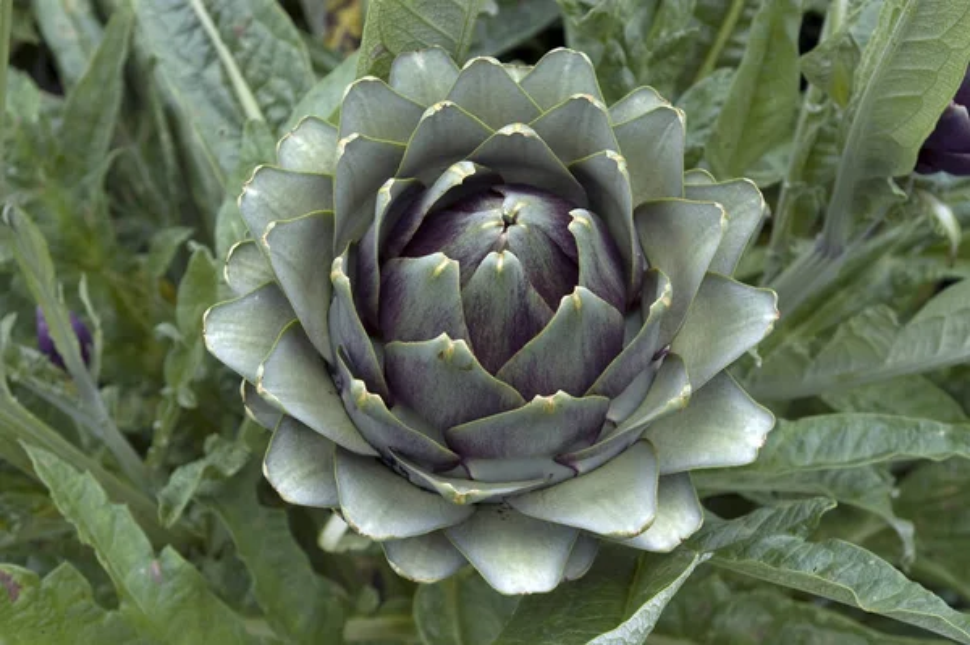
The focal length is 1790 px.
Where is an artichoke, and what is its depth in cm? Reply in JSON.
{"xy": [495, 320], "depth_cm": 41.4}
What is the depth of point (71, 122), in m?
0.60
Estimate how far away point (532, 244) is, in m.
0.42
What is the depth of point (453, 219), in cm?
43.0
